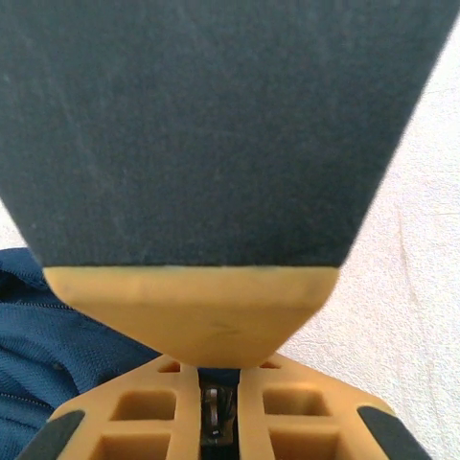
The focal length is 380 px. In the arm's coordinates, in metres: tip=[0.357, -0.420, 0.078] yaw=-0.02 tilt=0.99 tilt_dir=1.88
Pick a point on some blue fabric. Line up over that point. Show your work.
Blue fabric: at (2, 354)
Going straight down, the gripper lands at: (286, 379)
Error right in the image: about -0.072 m
Error up in the image: about 0.005 m
Image right, in the arm's axes = (cos(yaw), sin(yaw)) = (cos(-0.02), sin(-0.02)) = (1.000, -0.020)
Image up, in the arm's axes = (-sin(yaw), cos(yaw)) = (0.020, 1.000)
Move = error right * image right + error up * image up = -0.072 * (1.000, -0.020) + 0.005 * (0.020, 1.000) = (-0.072, 0.006) m
Goal = tip + move = (0.357, -0.420) + (-0.072, 0.006) = (0.285, -0.414) m
Length of the move = sqrt((-0.072)^2 + 0.006^2) = 0.072 m
Lined up to begin with (within 0.02 m)? 0.072 >= 0.02, so no
